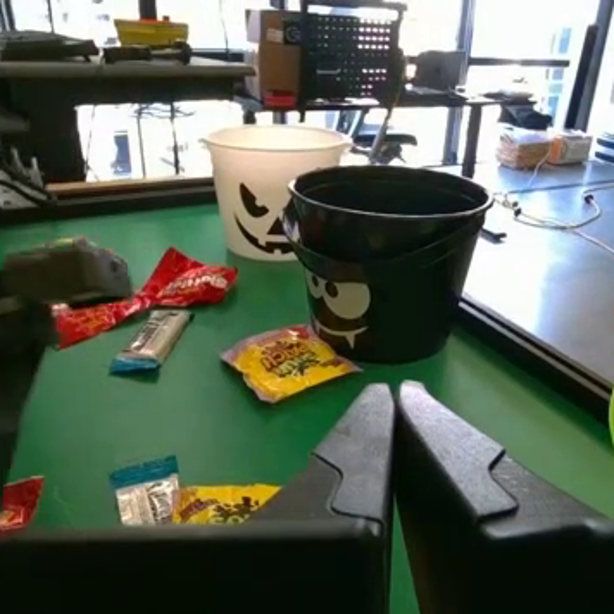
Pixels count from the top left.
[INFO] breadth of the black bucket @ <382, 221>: 11.6 cm
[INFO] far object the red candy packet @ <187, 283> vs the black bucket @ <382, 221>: the red candy packet
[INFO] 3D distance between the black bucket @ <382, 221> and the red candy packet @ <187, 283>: 21.7 cm
